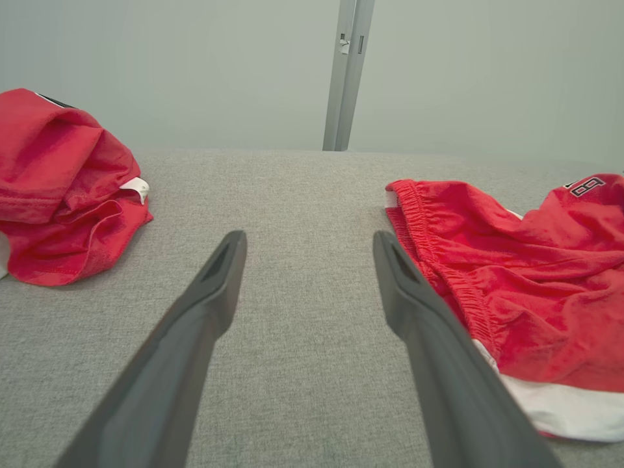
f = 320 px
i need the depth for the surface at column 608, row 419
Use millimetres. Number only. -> 184
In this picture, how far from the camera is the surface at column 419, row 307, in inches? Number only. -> 3.1
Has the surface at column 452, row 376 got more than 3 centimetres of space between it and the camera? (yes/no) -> yes
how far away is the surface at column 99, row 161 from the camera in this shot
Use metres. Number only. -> 0.258
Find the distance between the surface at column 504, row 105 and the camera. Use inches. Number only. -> 31.9
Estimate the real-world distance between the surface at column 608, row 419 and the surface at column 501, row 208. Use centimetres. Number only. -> 15.8
